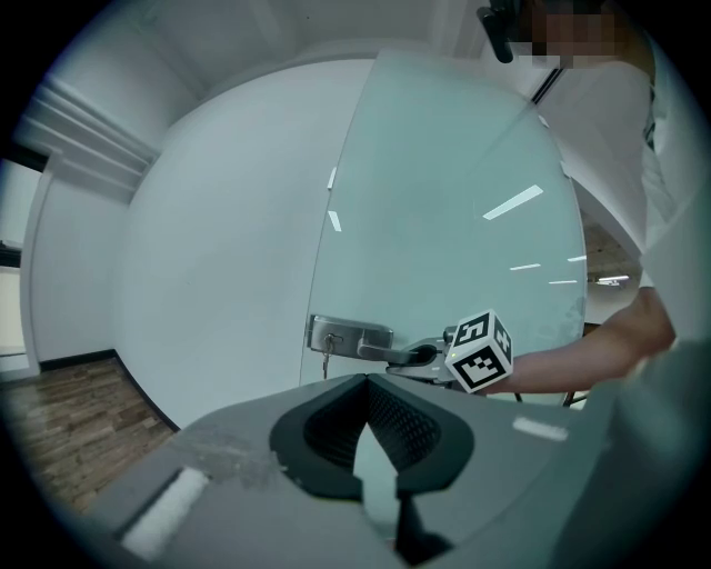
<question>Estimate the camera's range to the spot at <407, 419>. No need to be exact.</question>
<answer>Seen from the camera, the spot at <407, 419> lies at a depth of 6 cm.</answer>
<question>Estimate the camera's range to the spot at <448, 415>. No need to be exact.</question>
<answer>Seen from the camera, the spot at <448, 415> lies at a depth of 6 cm.</answer>
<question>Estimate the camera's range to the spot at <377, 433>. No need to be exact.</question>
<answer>Seen from the camera, the spot at <377, 433> lies at a depth of 8 cm.</answer>
